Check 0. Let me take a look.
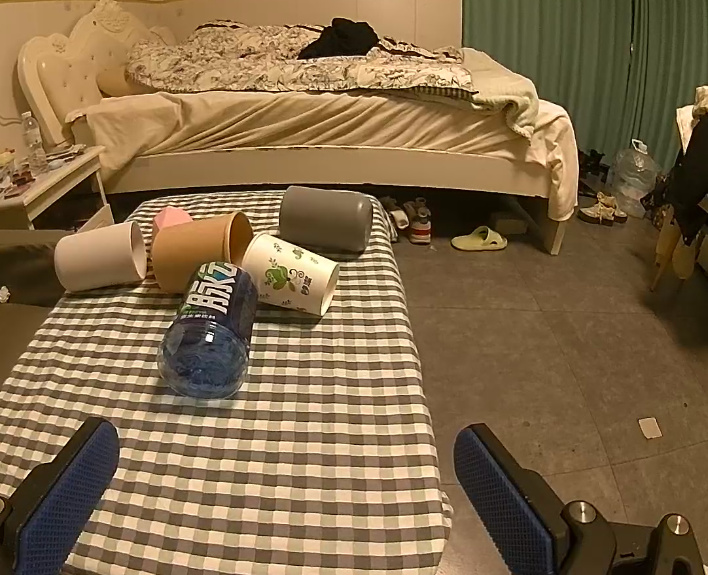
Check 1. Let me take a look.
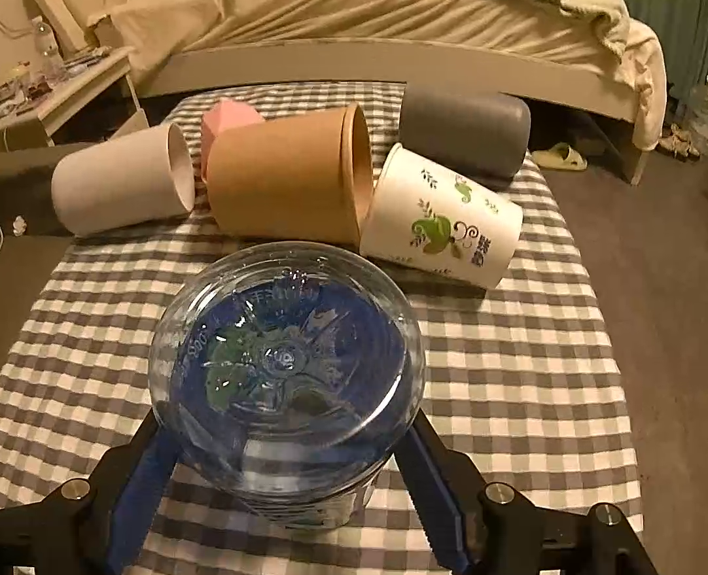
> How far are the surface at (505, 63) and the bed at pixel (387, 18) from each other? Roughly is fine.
37 centimetres
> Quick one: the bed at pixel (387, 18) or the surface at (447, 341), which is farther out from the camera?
the bed at pixel (387, 18)
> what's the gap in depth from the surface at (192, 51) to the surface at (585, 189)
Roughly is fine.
18 centimetres
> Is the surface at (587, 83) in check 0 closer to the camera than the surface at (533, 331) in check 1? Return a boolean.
false
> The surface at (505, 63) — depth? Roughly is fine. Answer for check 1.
101 centimetres
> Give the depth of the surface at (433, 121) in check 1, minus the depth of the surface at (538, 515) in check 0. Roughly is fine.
22 centimetres
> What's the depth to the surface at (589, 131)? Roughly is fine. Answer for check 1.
140 centimetres
